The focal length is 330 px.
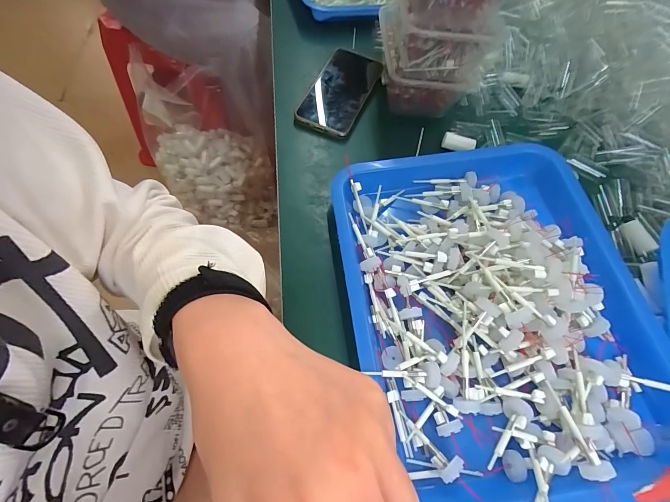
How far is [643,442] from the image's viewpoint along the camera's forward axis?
0.855 feet

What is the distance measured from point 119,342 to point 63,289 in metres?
0.066

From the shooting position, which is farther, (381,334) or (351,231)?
(351,231)

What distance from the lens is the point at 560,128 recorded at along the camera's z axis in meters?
0.481

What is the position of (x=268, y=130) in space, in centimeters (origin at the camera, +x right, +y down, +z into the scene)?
(-21.5, -39.1, 106.2)

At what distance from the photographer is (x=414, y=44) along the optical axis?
38.9 cm

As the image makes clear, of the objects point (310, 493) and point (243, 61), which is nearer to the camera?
point (310, 493)

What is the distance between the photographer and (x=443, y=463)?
0.825ft

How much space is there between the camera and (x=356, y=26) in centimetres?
56.0

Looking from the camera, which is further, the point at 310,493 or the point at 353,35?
the point at 353,35

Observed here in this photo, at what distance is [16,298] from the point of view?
0.195 metres

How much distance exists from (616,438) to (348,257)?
0.867ft

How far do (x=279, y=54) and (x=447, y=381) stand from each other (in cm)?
60.9

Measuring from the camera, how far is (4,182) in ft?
0.579

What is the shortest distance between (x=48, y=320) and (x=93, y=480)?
0.457ft

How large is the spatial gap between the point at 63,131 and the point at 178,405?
30.2cm

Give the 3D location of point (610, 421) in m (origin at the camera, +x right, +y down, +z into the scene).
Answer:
(0.223, 0.139, 0.266)

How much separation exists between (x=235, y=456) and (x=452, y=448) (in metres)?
0.215

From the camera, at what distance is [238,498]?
0.114 m

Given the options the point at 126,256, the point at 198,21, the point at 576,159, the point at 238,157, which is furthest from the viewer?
the point at 238,157

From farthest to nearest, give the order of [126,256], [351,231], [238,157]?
1. [238,157]
2. [351,231]
3. [126,256]

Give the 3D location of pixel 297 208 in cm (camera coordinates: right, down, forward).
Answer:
(-4.3, -4.8, 37.2)

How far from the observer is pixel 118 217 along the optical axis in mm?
224
